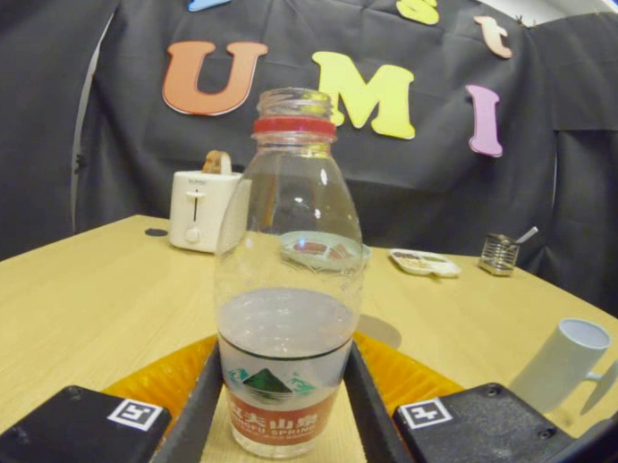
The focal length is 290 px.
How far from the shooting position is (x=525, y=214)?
0.91 meters

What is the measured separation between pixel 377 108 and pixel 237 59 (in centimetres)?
45.0

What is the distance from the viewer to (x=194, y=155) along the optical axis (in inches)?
29.31

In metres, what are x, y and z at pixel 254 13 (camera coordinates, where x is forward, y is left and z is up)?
(0.671, 0.154, 0.798)

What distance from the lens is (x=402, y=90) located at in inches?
30.60

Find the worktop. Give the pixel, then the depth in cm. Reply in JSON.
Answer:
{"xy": [59, 315], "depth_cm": 22.5}

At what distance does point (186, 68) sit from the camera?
2.258 ft

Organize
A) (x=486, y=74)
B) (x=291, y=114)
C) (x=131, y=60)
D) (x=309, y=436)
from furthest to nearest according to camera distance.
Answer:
(x=486, y=74) > (x=131, y=60) > (x=309, y=436) > (x=291, y=114)

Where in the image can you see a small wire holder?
(497, 253)

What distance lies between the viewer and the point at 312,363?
102mm

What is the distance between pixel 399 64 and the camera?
0.76 m

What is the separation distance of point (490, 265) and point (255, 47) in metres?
0.94

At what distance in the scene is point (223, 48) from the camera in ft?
2.26

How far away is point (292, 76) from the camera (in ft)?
2.42

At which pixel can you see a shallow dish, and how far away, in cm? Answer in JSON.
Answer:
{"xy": [426, 262], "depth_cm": 60.9}

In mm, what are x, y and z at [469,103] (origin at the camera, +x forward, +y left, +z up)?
(797, -555, 490)

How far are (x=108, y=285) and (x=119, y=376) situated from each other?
20.2 centimetres

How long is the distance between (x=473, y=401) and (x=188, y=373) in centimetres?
11.0

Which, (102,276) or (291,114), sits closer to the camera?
(291,114)

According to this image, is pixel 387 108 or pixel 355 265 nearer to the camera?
pixel 355 265
